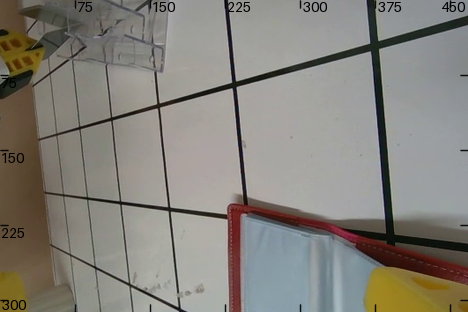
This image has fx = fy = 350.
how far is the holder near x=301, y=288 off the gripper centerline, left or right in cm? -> Right 6.9 cm
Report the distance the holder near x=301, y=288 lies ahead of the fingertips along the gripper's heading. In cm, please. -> Approximately 8.9 cm
